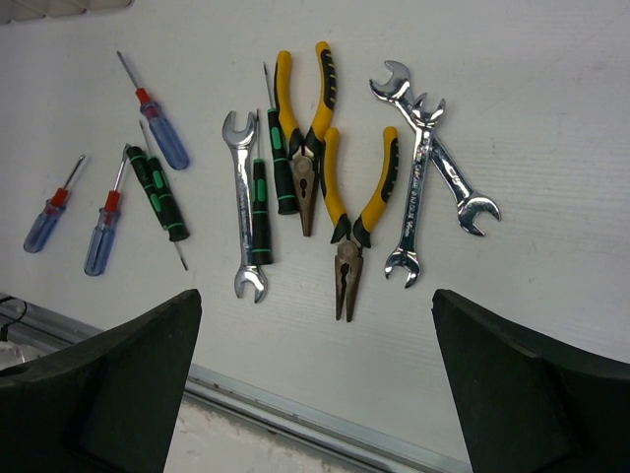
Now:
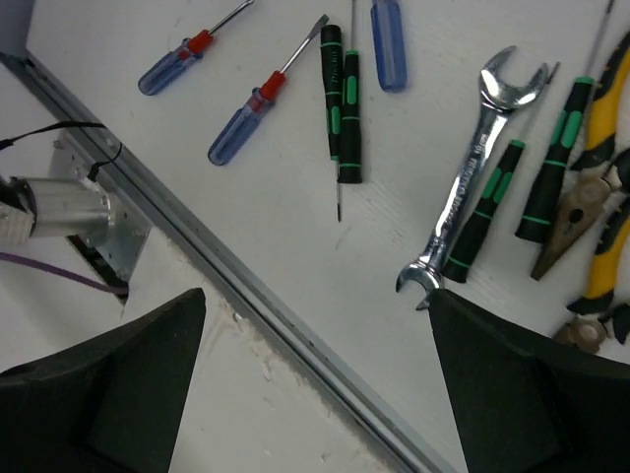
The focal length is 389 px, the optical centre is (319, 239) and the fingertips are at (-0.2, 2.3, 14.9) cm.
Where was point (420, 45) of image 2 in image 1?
[188, 134]
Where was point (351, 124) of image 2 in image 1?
[166, 199]
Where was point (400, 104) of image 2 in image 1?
[191, 174]
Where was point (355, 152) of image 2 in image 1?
[175, 215]
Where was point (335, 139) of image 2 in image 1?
[160, 214]
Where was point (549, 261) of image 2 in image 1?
[306, 219]
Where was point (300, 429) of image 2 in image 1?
[224, 461]
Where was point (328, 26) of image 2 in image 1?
[130, 148]
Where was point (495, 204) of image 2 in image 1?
[262, 202]
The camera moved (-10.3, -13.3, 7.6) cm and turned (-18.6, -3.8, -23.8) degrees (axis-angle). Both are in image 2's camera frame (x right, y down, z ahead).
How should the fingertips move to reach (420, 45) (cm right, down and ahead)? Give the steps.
Same point in image 1: (188, 134)
Lens distortion: small
Without the rotation = (188, 134) rotated by (18.6, 3.8, 23.8) degrees = (285, -63)
Parallax in x = 285 − 420 = -135 px
Pixels from centre = 285 − 319 = -34 px
Depth = (focal length × move right − pixels from centre × move ahead) ÷ parallax = (389 × (-10.3) − (-34) × 7.6) ÷ (-135) = (-4006.7 − (-258.4)) ÷ (-135) = -3748.3 ÷ (-135) = 27.8 cm
Right of the camera ≈ 7.3 cm
Down from the camera ≈ -14.0 cm
Offset = (right, down, depth) − fingertips = (7.3, -14.0, 27.8) − (-0.2, 2.3, 14.9) = (7.5, -16.3, 12.9) cm
Would closing now pinch that exact spot? no
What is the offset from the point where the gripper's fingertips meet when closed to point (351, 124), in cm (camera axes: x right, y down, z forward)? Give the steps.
Same point in image 1: (166, 199)
Lens distortion: small
Without the rotation = (166, 199) rotated by (18.6, 3.8, 23.8) degrees = (238, 7)
Parallax in y = 7 − 124 = -117 px
Pixels from centre = 7 − 239 = -232 px
Depth = (focal length × move down − pixels from centre × move ahead) ÷ parallax = (389 × (-13.3) − (-232) × 7.6) ÷ (-117) = (-5173.7 − (-1763.2)) ÷ (-117) = -3410.5 ÷ (-117) = 29.1 cm
Right of the camera = (x − centre x) × depth ÷ focal length = (351 − 319) × 29.1 ÷ 389 = 2.4 cm
Down from the camera = (y − centre y) × depth ÷ focal length = (124 − 239) × 29.1 ÷ 389 = -8.6 cm
Offset = (right, down, depth) − fingertips = (2.4, -8.6, 29.1) − (-0.2, 2.3, 14.9) = (2.6, -10.9, 14.2) cm
Would closing now pinch that exact spot? no
